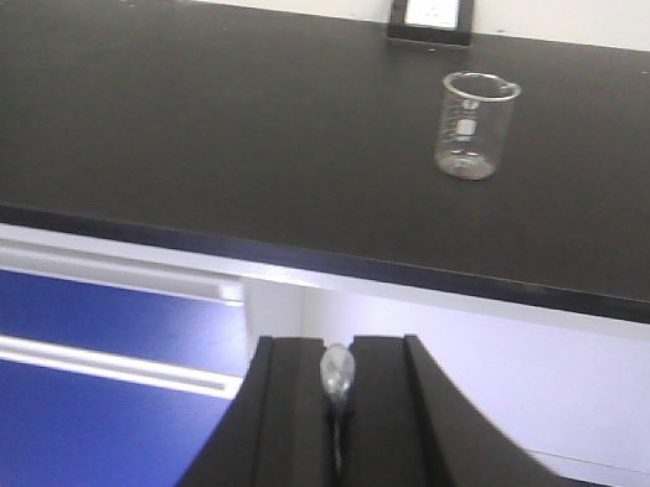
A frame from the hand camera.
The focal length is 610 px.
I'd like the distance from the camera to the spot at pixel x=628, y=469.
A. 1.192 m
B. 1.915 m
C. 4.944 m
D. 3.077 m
A

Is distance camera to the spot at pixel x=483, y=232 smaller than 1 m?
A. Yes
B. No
A

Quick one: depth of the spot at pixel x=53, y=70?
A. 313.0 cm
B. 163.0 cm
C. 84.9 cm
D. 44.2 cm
C

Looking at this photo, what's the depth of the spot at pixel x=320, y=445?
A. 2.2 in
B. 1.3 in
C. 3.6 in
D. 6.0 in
C

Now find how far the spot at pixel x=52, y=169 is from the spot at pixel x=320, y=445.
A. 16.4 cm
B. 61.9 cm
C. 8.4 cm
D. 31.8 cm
B

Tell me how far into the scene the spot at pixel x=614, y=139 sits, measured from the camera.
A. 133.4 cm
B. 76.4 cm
B

